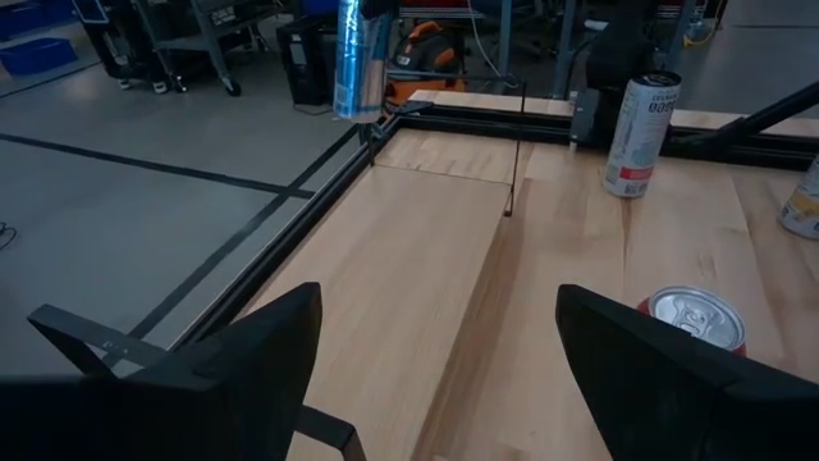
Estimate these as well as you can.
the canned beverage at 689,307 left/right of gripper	Right
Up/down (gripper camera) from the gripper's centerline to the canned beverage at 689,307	Down
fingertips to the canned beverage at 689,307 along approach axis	14 cm
